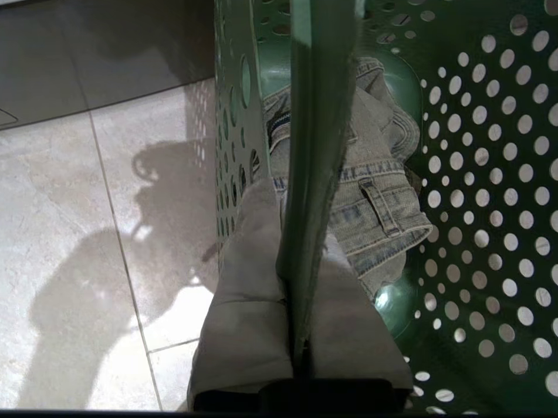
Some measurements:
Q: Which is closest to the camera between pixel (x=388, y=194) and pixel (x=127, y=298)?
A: pixel (x=388, y=194)
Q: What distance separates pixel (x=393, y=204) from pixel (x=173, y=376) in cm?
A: 46.2
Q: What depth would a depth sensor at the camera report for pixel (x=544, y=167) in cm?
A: 30.3
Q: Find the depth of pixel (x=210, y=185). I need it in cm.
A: 63.1
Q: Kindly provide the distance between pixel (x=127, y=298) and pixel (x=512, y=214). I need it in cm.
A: 52.6
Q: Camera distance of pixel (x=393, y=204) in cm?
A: 34.1
